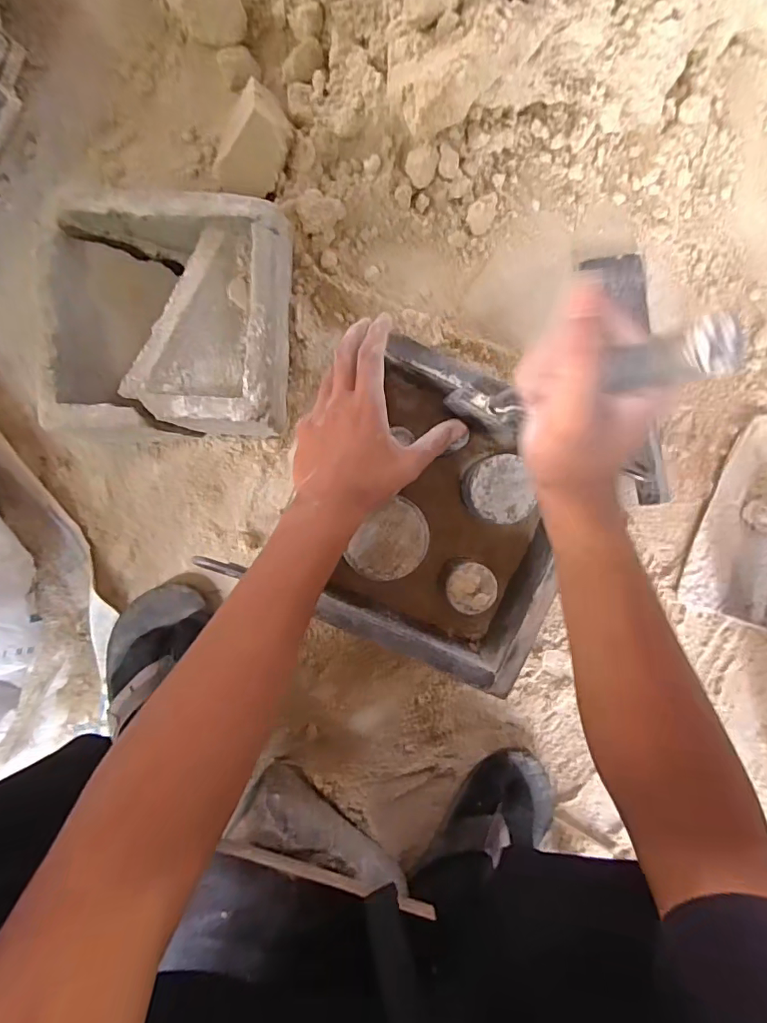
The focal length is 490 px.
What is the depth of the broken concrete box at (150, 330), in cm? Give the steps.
Endpoints: (42, 314), (289, 314)
True size ≈ 23.5 cm
Apparent size = 289 - 42 = 247 px
Depth = focal length * true size / apparent size = 490 * 23.5 / 247 = 46.6 cm
